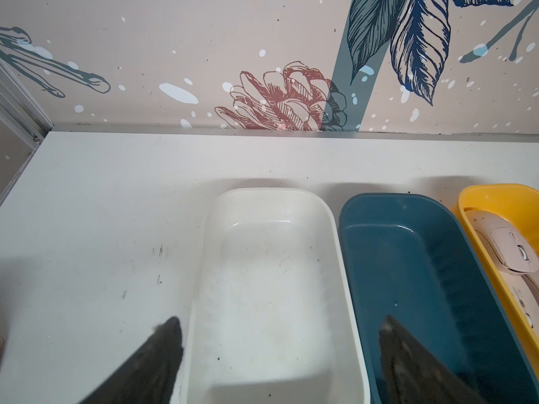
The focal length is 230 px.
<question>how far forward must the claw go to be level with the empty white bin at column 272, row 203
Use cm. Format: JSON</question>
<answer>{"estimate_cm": 21.9}</answer>
